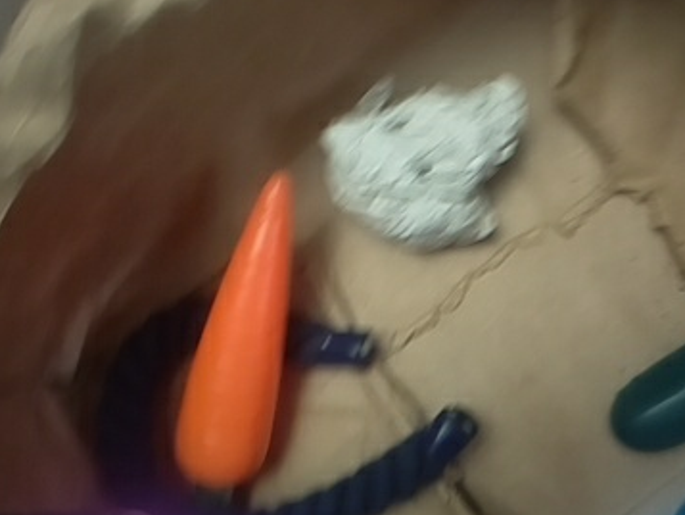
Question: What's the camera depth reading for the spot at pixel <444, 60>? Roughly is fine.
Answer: Its depth is about 0.23 m.

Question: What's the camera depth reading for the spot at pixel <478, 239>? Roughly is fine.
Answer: Its depth is about 0.21 m.

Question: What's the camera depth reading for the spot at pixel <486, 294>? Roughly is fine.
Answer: Its depth is about 0.22 m.

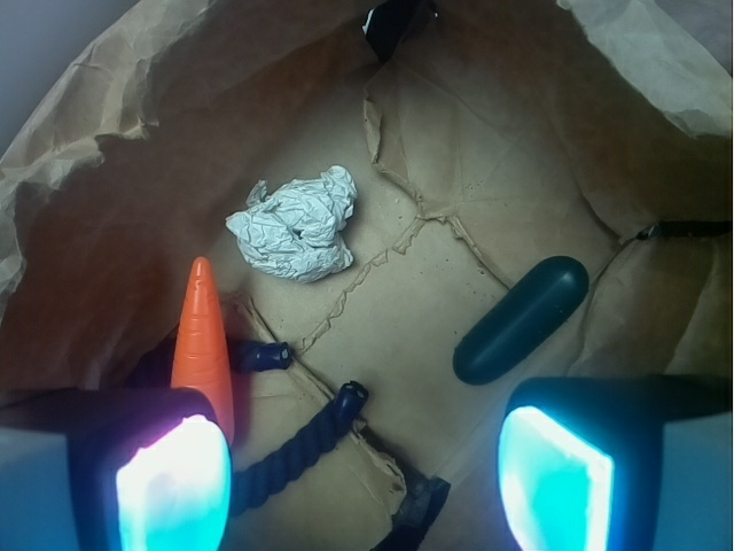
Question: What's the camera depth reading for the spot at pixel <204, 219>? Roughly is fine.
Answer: Its depth is about 0.20 m.

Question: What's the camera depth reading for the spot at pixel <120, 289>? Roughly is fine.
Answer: Its depth is about 0.19 m.

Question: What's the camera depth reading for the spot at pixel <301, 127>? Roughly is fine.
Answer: Its depth is about 0.20 m.

